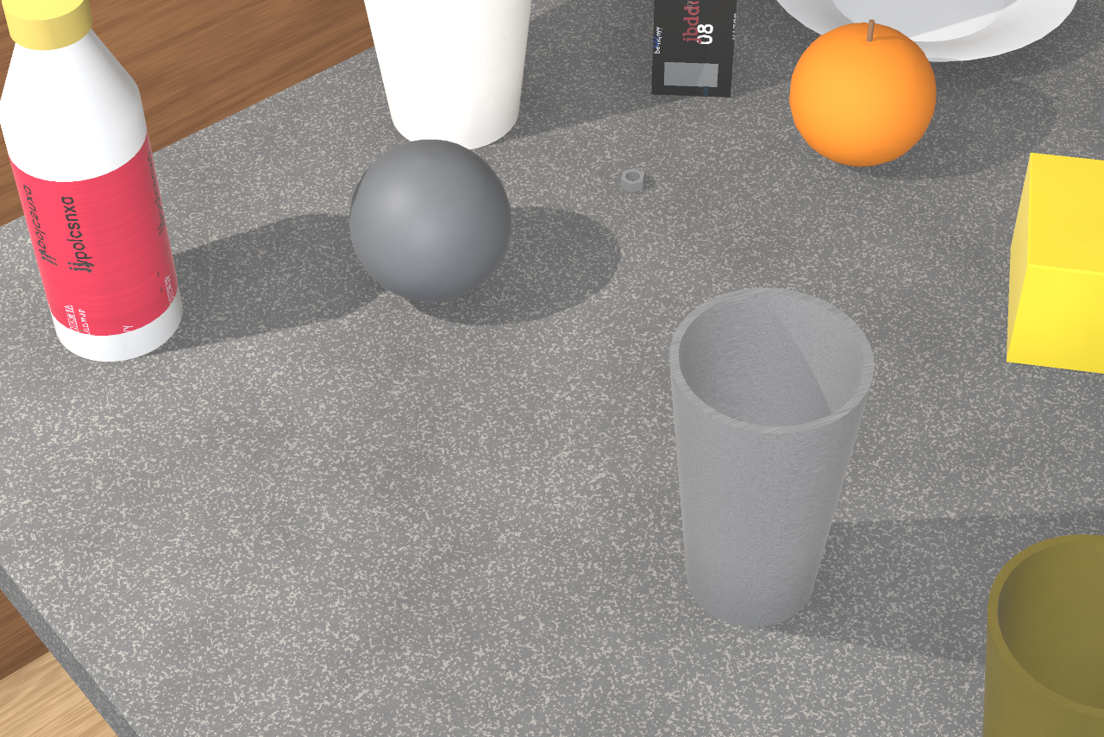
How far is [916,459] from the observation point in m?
0.766

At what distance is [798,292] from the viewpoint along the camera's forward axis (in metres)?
0.667

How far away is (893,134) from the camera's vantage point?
0.854 metres

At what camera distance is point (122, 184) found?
75.0 cm

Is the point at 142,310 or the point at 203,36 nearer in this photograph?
the point at 142,310

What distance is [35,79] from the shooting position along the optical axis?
28.29 inches

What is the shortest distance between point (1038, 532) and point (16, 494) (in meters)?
0.387

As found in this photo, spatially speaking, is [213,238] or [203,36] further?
[203,36]

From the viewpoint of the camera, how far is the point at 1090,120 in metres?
0.910

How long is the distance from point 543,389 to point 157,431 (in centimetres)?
15.4

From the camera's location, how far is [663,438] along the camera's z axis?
77.5 centimetres

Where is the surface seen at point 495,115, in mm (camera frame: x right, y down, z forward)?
(-25, -114, 891)

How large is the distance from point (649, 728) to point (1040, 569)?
5.71 inches

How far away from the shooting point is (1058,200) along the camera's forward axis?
789 mm

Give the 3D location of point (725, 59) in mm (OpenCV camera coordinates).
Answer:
(80, -141, 908)

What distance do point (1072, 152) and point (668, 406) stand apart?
24.4 cm

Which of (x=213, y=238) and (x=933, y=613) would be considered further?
(x=213, y=238)

